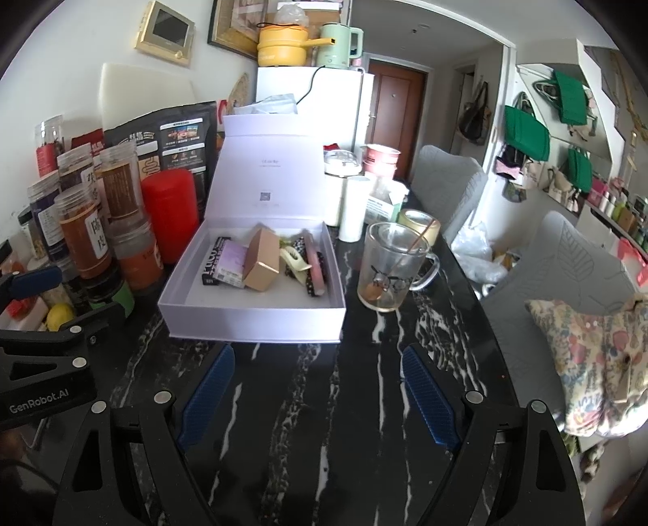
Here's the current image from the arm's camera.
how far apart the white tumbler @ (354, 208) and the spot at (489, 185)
1.789 m.

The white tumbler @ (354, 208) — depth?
0.457 m.

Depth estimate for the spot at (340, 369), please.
0.271 m.

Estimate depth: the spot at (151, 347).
0.256 m.

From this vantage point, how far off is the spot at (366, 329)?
0.322 m.

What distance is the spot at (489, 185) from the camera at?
1.548 m.

